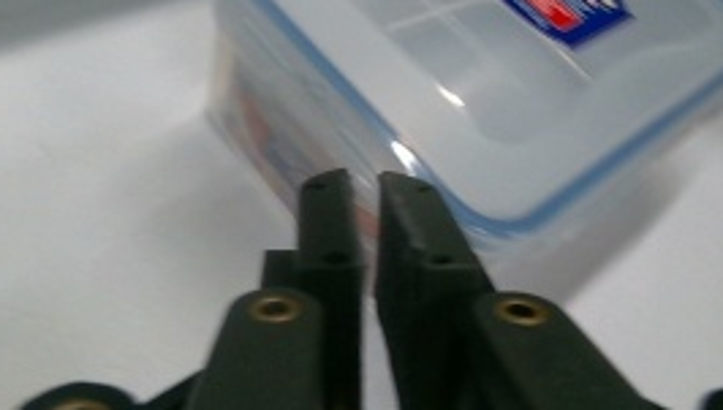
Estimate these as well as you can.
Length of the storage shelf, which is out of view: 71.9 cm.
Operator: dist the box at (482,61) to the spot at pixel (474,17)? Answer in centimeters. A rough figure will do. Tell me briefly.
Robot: Around 2 cm.
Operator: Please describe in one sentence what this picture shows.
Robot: The picture shows a black two-fingered gripper in front of a transparent plastic container with a blue-edged lid, resting on a white surface.
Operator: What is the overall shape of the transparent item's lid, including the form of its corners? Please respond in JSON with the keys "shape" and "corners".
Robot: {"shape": "rectangular", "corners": "rounded"}
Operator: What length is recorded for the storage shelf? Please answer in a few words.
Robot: 71.9 cm
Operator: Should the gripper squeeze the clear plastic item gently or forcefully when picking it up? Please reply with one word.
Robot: Gently
